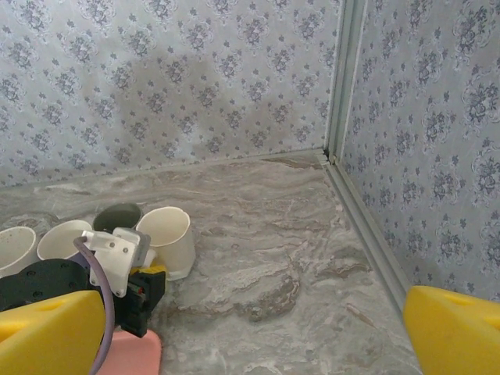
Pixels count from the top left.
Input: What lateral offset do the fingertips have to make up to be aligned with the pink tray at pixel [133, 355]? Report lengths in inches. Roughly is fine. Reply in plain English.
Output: Best guess: 7 inches to the left.
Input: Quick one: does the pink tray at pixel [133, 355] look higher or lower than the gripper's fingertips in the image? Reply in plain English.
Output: The pink tray at pixel [133, 355] is lower in the image.
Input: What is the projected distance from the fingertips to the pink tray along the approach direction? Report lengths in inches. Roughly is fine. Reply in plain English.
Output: The pink tray is 9 inches ahead.
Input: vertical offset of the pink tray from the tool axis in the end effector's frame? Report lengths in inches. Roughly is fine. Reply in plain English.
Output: Estimate: 13 inches down.
